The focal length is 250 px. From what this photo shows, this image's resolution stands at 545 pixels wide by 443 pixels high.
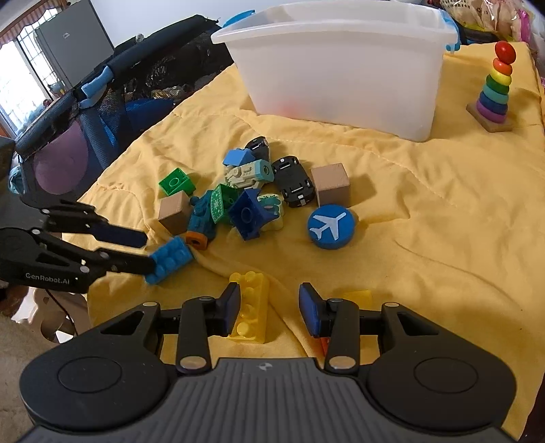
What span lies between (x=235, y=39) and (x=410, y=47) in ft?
0.569

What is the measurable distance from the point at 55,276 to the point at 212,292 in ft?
0.394

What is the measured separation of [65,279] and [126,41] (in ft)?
3.967

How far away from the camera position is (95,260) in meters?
0.149

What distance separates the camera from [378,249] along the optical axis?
0.586 feet

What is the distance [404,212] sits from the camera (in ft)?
0.614

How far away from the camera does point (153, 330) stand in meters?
0.075

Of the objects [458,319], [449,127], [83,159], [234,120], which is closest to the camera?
[458,319]

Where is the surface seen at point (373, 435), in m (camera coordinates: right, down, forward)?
(0.018, 0.037, 0.032)

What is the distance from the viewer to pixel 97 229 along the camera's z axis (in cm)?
19.4

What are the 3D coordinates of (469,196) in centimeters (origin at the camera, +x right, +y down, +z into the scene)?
(17.8, -3.1, 17.5)

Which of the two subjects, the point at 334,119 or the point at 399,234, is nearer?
the point at 399,234

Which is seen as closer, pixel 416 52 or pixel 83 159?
pixel 416 52

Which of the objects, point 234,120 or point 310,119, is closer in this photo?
point 310,119

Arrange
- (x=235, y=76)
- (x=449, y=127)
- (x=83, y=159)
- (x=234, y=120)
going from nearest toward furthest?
(x=449, y=127), (x=234, y=120), (x=235, y=76), (x=83, y=159)

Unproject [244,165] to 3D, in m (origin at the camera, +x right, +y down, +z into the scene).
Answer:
(-0.024, -0.059, 0.229)

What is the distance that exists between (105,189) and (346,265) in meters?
0.350

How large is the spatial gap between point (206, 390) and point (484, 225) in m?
0.226

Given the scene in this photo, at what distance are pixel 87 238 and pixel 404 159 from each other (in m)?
0.382

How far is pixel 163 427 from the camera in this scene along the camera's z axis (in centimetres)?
3.2

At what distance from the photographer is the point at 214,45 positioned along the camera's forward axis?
850mm

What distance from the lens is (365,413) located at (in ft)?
0.121

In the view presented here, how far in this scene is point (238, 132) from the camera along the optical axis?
30.1 centimetres
